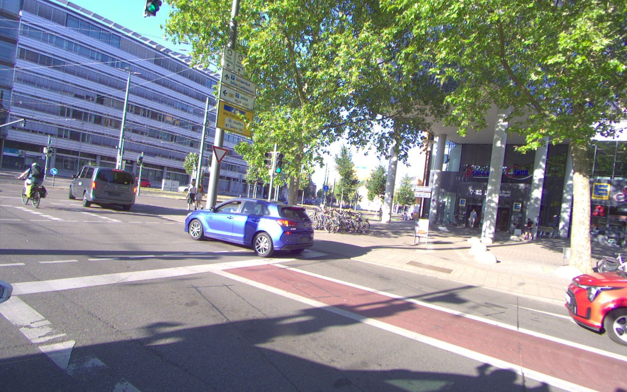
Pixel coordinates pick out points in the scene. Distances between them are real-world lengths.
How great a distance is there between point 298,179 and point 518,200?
23928 mm

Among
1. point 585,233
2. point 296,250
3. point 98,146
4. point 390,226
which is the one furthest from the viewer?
point 98,146

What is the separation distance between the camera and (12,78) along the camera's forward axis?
4561 cm

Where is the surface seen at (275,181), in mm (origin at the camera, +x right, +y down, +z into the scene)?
(-1942, -1107, 15780)

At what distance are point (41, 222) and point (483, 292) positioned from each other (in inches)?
468

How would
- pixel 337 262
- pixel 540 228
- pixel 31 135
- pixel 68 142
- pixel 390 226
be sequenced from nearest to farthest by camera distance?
1. pixel 337 262
2. pixel 390 226
3. pixel 540 228
4. pixel 31 135
5. pixel 68 142

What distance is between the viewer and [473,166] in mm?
35341

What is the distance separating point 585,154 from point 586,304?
856 cm

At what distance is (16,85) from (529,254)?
210ft

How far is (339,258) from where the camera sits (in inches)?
389

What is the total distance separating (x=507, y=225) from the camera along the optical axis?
3685 cm

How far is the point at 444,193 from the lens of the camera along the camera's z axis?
3966 cm

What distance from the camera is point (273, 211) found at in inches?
337

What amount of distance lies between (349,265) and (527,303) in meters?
4.17

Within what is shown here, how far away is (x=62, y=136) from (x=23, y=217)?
170ft

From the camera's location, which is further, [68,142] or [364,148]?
[68,142]

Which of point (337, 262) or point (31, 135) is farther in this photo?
point (31, 135)

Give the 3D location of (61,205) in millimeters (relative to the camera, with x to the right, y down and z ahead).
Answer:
(-11126, 39, 14128)

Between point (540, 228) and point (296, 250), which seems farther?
point (540, 228)

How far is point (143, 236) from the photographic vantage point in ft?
30.9

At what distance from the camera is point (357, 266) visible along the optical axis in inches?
347

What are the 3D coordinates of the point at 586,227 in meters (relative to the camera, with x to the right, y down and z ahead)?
(9.38, 0.74, 11.13)

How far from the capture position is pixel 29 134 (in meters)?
47.2
